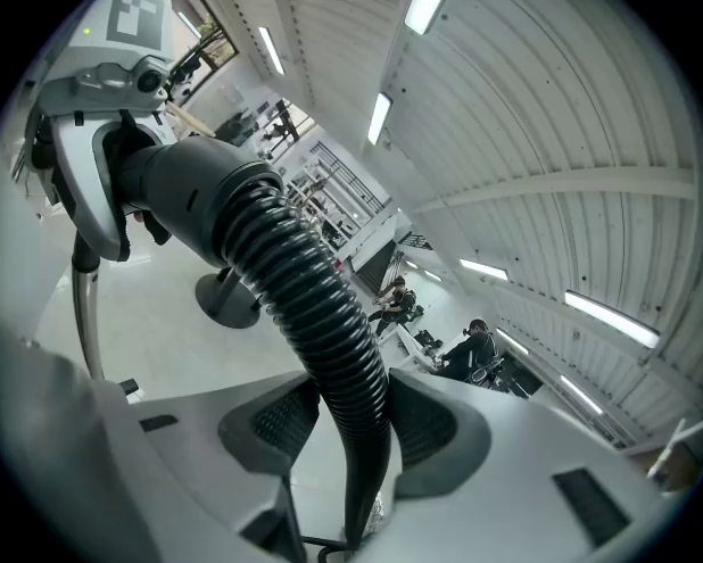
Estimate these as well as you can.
Q: is the surface at x=209, y=284 closer than 3 meters to the camera
Answer in JSON.
A: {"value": true}
Q: What's the distance from my viewpoint to the surface at x=224, y=385, in meters? Answer in JSON.
A: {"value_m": 0.76}
Q: What's the camera depth reading for the surface at x=443, y=231, in meters? Answer in JSON.
A: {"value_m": 3.82}
Q: camera to the surface at x=472, y=192 distance pls
Measure in meters. Answer in JSON.
A: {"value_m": 1.99}
Q: What's the distance to the surface at x=224, y=283 from the camera position, in meters? Answer in JSON.
A: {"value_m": 0.96}
Q: the camera and the surface at x=484, y=330 less than 0.7 meters apart? Answer in JSON.
A: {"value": false}
Q: How far does the camera sit from the surface at x=463, y=366, in meters? Answer in JSON.
A: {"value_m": 1.32}
